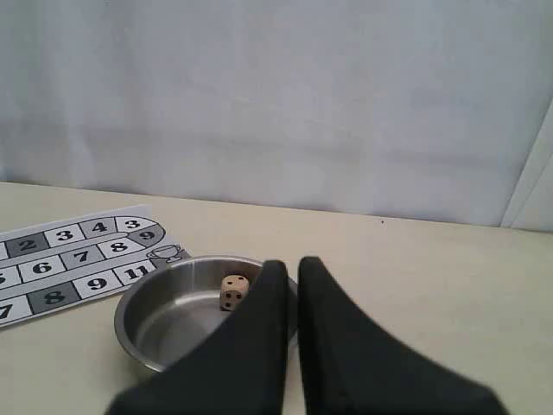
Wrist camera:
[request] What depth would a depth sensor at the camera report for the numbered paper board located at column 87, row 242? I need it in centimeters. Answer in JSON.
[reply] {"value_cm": 58.1}
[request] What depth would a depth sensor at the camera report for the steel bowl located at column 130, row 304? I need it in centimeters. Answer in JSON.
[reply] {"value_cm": 40.7}
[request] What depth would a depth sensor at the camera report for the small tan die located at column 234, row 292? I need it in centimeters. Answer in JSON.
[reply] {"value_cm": 45.4}
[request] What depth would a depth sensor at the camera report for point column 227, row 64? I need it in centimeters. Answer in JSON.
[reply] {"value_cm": 64.4}
